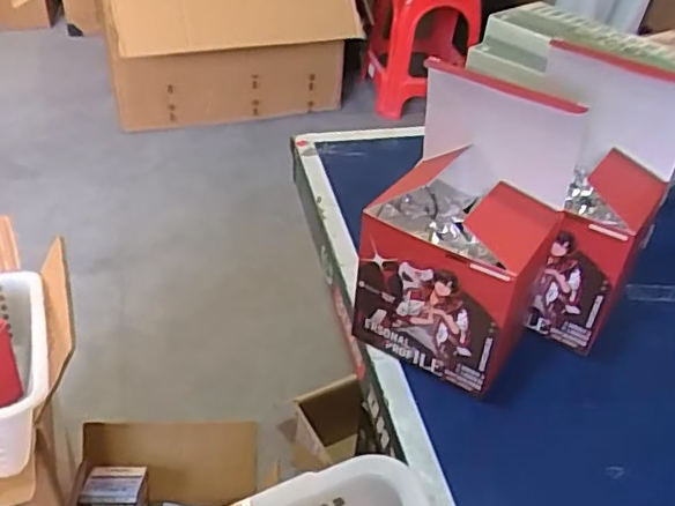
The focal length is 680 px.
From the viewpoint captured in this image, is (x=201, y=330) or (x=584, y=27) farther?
(x=201, y=330)

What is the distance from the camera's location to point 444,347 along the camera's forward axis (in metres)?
0.45

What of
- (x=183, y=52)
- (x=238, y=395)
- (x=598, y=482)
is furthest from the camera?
(x=183, y=52)

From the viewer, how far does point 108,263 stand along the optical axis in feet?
5.68

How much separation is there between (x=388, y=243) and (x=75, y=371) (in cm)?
130.7

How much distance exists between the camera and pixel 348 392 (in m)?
1.26

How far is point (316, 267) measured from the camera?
184.6 cm

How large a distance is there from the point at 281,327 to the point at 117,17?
1.18 m

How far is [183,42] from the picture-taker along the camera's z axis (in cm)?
213.1

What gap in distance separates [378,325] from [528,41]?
24.5 centimetres

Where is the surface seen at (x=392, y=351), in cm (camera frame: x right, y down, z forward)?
(3.9, 7.0, 48.4)

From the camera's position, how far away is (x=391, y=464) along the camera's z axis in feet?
1.37

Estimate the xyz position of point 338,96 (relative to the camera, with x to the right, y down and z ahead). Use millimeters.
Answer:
(2, -591, 2572)

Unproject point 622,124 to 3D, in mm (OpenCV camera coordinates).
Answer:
(196, -88, 468)

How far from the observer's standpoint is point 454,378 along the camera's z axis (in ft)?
1.52

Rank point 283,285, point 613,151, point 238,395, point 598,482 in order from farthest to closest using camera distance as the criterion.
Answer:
1. point 283,285
2. point 238,395
3. point 613,151
4. point 598,482

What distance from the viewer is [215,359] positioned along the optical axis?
1.47 meters

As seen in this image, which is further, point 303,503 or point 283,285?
point 283,285

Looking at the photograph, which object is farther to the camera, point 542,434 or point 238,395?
point 238,395

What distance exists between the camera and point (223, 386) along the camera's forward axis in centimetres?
146.6

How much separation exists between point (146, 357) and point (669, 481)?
1264 mm

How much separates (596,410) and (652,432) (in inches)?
1.45

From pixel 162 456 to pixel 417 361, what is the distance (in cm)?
68.2
